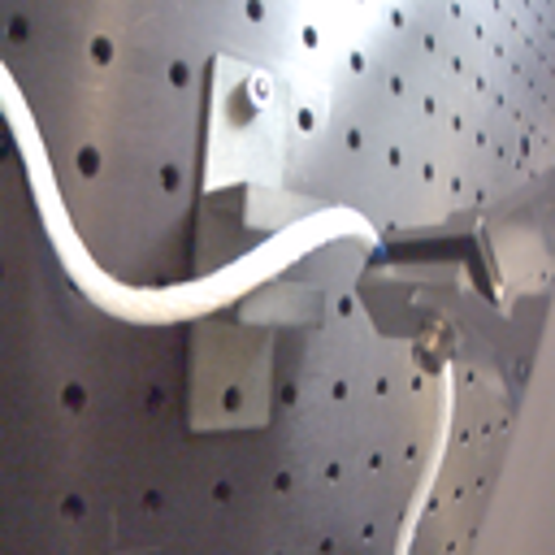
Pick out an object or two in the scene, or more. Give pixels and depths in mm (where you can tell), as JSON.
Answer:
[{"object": "cable", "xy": [153, 292]}, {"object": "light-grey fixture", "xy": [236, 357], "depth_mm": 143}]

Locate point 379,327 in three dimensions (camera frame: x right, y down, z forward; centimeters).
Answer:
(3.0, 1.1, 13.9)

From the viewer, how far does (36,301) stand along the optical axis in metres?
0.110

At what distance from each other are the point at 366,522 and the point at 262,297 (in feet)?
0.367

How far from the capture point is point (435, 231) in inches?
4.86

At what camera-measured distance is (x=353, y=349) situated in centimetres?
17.9

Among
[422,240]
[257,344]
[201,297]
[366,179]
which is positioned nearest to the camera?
[201,297]

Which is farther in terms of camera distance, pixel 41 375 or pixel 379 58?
pixel 379 58

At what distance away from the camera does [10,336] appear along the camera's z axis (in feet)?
0.346

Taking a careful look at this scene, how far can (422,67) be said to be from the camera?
20.4 centimetres

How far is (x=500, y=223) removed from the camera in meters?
0.108

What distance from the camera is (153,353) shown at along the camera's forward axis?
0.130m

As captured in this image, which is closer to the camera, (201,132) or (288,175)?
(201,132)

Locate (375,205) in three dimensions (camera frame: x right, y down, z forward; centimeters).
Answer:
(3.8, -2.3, 18.4)

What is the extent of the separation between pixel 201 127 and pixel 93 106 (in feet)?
0.114

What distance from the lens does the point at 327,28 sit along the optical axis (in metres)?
0.167

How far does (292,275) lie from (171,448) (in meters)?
0.061

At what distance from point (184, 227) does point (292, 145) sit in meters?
0.047
